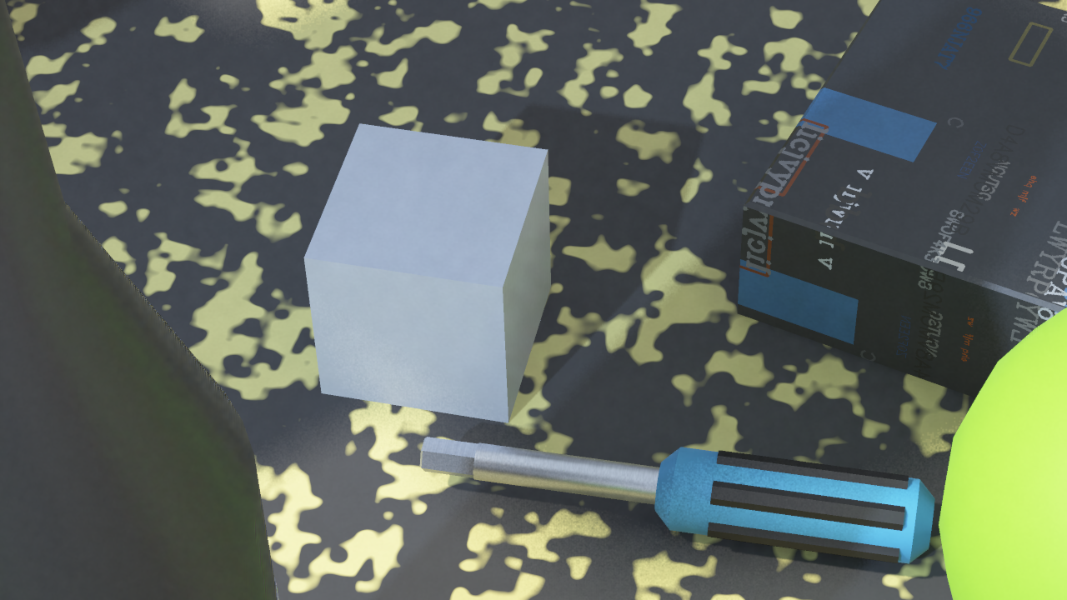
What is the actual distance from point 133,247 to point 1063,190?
0.604 feet

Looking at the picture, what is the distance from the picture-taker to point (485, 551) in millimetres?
430

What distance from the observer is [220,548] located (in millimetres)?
252

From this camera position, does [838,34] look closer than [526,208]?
No

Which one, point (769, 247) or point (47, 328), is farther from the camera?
point (769, 247)

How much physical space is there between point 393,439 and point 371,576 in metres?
0.03

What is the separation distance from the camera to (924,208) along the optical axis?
0.44 metres

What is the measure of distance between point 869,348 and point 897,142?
0.04 meters

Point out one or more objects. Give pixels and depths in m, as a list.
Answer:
- cube (431, 272): 0.427 m

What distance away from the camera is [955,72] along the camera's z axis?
0.47 m

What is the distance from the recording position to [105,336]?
0.24m

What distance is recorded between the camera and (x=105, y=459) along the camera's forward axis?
237 mm

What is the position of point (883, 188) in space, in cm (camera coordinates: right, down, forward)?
(6.5, -2.1, 44.8)

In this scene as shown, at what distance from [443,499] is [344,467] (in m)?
0.02

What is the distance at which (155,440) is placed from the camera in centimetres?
24.3

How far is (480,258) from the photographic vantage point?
0.43 meters

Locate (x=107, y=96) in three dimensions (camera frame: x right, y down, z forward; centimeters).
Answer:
(-9.2, -4.4, 51.8)
